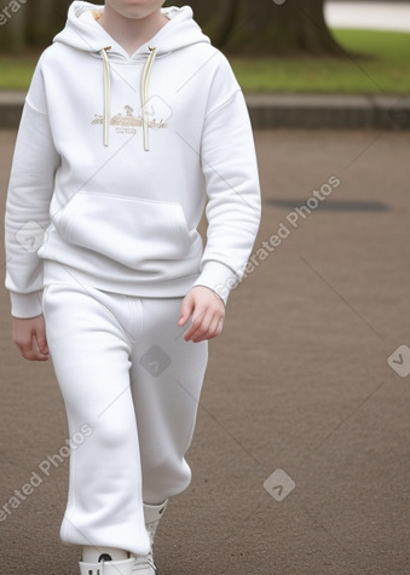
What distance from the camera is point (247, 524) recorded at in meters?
3.98

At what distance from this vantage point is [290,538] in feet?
12.7

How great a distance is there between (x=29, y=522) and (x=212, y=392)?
4.55 feet

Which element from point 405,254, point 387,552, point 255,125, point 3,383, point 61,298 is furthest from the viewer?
point 255,125

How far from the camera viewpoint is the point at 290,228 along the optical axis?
8.06 metres

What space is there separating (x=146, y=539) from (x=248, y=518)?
0.97m

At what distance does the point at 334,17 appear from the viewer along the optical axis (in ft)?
104

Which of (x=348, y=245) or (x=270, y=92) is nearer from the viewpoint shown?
(x=348, y=245)

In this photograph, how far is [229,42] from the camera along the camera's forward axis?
18419mm

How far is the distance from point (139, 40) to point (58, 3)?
15.1 m

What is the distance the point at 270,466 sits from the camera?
14.5ft

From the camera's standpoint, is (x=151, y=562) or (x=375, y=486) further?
(x=375, y=486)

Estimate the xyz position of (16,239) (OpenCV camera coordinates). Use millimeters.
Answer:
(-415, -106, 3261)

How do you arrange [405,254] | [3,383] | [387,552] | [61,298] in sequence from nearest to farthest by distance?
1. [61,298]
2. [387,552]
3. [3,383]
4. [405,254]

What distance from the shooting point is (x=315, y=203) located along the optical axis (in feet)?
29.0

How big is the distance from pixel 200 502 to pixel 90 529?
1.12 m

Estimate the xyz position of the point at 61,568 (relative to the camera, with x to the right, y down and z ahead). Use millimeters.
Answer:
(-350, 683, 3630)

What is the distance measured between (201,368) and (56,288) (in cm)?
37

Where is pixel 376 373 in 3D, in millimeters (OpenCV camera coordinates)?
(628, 314, 5465)

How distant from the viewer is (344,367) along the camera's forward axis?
5524mm

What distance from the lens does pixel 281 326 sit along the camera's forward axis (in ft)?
20.1

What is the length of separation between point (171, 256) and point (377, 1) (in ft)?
132

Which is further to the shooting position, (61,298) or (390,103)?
(390,103)
